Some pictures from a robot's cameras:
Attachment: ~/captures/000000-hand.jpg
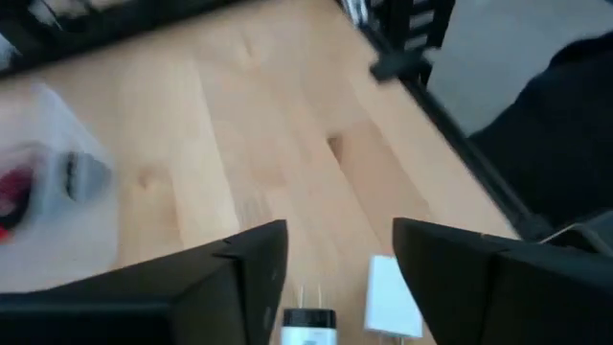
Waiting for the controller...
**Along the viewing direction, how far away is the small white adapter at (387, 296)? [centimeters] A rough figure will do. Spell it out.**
Eighteen centimetres

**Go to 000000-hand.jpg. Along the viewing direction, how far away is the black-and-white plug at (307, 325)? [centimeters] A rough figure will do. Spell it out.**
Seventeen centimetres

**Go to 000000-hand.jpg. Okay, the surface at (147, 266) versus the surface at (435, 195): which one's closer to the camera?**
The surface at (147, 266)

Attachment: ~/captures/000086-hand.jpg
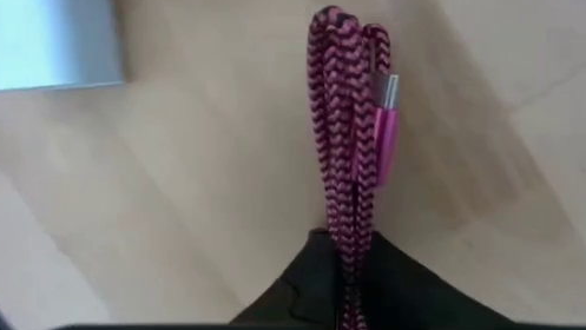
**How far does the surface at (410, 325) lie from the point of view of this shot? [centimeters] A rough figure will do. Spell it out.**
Six centimetres

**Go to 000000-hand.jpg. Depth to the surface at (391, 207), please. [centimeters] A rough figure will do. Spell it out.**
Twenty-three centimetres

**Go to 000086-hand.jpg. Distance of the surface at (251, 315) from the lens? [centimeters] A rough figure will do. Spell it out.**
Six centimetres

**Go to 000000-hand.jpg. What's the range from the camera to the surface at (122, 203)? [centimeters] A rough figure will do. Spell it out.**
Twenty-six centimetres

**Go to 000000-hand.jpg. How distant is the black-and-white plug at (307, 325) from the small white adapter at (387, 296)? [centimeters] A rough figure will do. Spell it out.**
Five centimetres

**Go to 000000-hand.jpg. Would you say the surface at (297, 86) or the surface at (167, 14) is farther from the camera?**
The surface at (167, 14)

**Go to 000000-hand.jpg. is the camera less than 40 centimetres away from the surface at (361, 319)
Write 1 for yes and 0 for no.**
1

